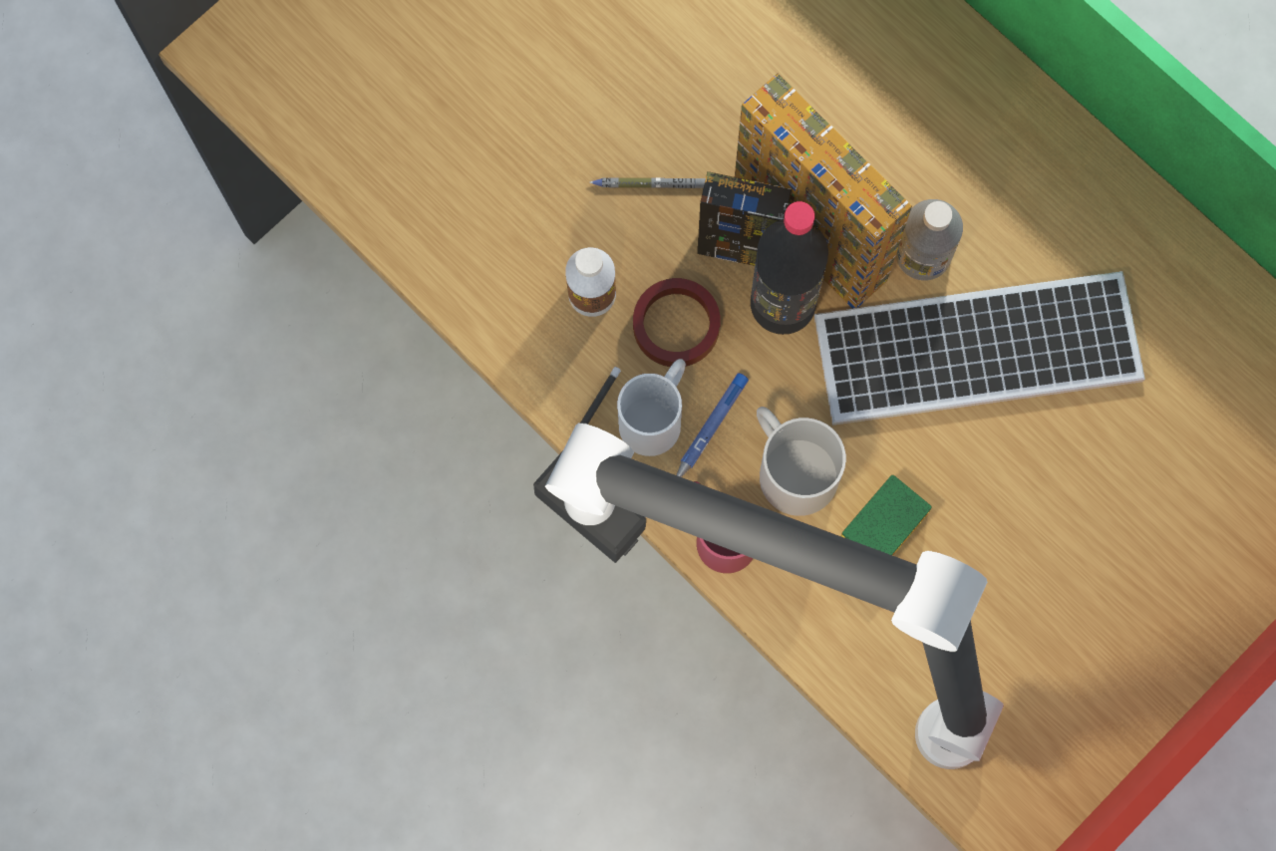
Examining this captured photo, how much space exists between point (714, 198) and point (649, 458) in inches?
12.30

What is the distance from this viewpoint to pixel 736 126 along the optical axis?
259.1 centimetres

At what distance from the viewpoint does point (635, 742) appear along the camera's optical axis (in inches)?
122.05

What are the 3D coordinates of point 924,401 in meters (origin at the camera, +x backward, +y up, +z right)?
(-2.491, 0.028, 0.324)

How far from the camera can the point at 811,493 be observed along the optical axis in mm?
2479

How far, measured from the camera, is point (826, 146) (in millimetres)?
2309

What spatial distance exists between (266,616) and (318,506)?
0.570 ft

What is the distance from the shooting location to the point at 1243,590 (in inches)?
96.57

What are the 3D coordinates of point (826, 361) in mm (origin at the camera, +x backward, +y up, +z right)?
(-2506, 73, 215)

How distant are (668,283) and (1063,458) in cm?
48.9

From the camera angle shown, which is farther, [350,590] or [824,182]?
[350,590]

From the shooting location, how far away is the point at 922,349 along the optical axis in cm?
250.5

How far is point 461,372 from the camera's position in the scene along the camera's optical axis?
3233mm

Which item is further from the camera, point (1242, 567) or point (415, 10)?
point (415, 10)

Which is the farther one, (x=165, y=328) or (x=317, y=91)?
(x=165, y=328)

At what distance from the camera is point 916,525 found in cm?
243.9

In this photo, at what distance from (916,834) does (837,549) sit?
133.2 cm
